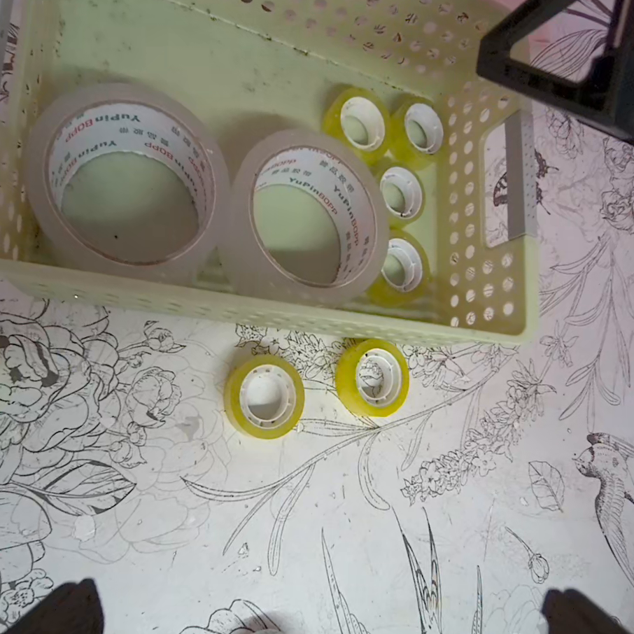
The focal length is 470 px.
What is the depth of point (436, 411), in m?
0.347
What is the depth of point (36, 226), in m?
0.251
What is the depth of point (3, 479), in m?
0.235
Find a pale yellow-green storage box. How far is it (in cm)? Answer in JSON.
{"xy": [248, 23], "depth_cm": 31.5}
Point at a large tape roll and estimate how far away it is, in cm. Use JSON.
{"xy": [103, 119], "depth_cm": 24.4}
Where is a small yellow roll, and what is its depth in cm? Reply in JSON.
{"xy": [369, 376], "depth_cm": 32.7}
